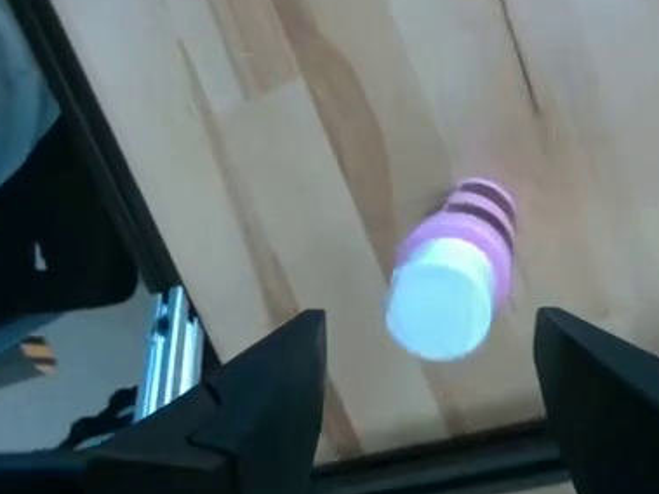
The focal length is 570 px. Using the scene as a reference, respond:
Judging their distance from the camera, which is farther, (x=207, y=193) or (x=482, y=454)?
(x=207, y=193)

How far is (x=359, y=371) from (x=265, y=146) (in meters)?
0.110

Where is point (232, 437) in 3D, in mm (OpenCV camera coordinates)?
(-10, 21, 63)

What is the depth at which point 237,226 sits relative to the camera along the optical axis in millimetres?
262

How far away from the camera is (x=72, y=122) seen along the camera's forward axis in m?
0.277

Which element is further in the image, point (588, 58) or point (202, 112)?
point (202, 112)

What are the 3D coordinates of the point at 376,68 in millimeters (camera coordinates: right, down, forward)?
(19, -70, 220)

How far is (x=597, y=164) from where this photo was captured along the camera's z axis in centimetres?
20.2

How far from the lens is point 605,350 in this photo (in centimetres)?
8.0

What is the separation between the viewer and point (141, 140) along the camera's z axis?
10.48 inches

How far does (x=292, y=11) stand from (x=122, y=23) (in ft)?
0.261

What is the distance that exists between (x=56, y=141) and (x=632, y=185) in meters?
0.542

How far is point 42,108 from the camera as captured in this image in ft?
1.813

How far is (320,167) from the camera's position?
24.0 cm

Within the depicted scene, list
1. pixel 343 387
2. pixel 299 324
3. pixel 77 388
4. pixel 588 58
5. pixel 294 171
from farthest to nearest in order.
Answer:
1. pixel 77 388
2. pixel 343 387
3. pixel 294 171
4. pixel 588 58
5. pixel 299 324

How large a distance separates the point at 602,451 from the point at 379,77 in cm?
17.4

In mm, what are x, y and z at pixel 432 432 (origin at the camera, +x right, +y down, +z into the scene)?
(48, 86, 258)

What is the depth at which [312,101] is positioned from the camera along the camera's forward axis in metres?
0.234

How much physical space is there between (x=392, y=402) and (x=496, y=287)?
5.28 inches

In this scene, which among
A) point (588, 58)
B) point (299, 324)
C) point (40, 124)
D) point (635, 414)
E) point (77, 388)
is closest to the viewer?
point (635, 414)

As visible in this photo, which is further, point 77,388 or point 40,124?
point 77,388

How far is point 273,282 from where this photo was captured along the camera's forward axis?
0.264 m

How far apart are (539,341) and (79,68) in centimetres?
24.8
